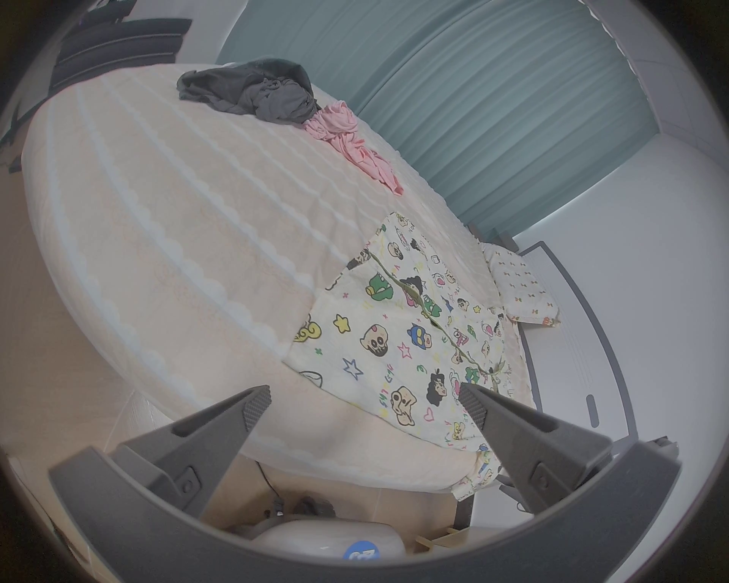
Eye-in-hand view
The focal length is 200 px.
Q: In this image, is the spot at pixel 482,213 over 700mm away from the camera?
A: Yep
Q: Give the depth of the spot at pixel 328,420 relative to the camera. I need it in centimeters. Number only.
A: 16.1
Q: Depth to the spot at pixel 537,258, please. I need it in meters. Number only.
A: 1.160
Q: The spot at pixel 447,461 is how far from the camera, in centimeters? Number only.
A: 21.8
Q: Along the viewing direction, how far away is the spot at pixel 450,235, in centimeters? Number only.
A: 80.7
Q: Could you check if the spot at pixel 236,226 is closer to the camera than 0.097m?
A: Nope
